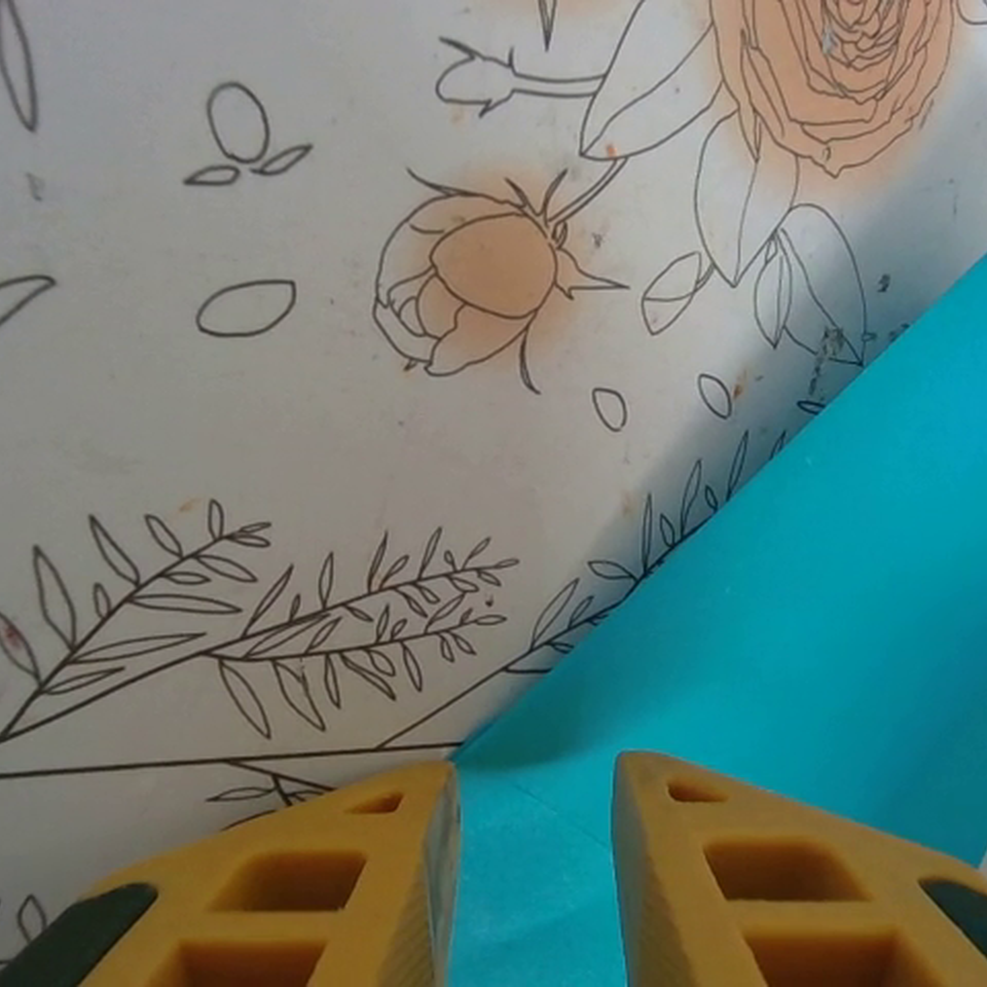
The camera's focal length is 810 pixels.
(1) To line the hand up with the paper located at x=856, y=617, how far left or right, and how far up or down? Roughly is fine. Answer in a sentence.
Solution: Move the gripper 2 in to the right and 0 in up.
